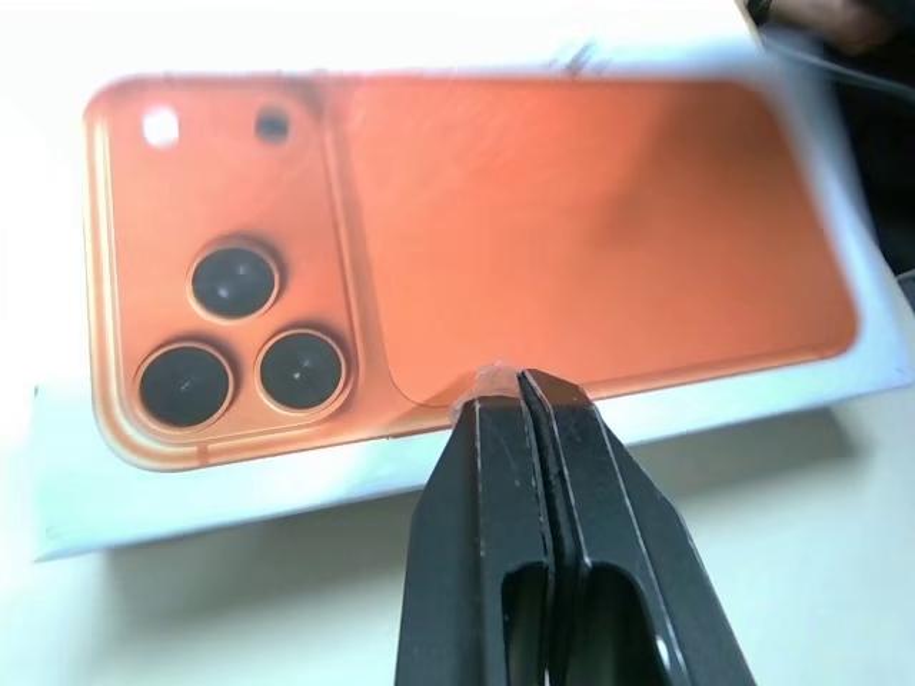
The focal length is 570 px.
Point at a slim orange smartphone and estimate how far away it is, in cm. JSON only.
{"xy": [319, 249], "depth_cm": 11.9}
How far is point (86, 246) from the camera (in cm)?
11.2
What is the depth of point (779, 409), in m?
0.135
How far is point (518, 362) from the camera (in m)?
0.119
